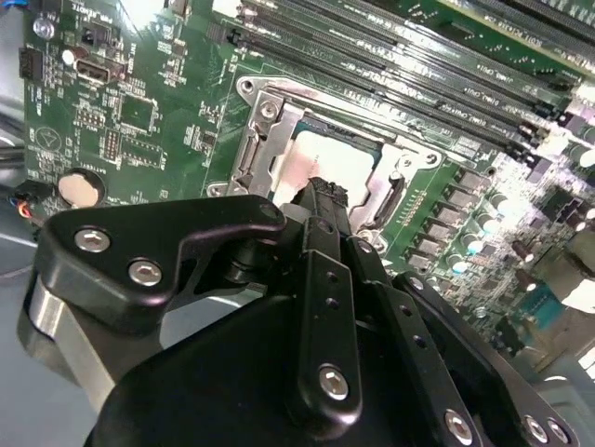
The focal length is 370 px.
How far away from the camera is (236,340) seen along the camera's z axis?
0.070m

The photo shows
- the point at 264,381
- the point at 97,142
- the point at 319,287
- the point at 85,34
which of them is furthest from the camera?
the point at 97,142

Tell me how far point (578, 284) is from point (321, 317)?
173 mm

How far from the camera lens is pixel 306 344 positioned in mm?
67

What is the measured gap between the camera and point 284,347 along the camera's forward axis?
0.240ft

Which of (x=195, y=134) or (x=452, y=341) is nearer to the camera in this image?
(x=452, y=341)

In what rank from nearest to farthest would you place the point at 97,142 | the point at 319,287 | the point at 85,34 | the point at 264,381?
1. the point at 264,381
2. the point at 319,287
3. the point at 85,34
4. the point at 97,142

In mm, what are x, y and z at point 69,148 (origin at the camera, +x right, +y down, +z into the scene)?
(-113, -36, 182)

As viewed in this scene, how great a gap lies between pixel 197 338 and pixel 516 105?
16.7cm

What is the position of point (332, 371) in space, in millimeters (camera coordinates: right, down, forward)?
(6, 26, 65)

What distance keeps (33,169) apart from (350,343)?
193 millimetres

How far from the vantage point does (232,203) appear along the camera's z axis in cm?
10.4

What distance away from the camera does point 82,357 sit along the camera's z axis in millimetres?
64

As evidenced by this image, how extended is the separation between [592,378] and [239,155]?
0.213 m

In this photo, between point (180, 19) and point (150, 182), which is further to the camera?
point (150, 182)

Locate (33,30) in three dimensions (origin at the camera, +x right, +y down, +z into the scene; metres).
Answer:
(-0.111, -0.081, 0.155)

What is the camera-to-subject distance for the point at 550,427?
80mm

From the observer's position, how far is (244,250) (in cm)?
10.5

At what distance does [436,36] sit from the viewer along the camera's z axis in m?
0.150

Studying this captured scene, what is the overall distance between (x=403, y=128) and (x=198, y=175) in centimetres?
10.3

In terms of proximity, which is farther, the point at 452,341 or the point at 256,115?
the point at 256,115

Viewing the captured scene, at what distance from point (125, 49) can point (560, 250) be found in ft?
0.792

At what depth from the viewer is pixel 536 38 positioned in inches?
5.94
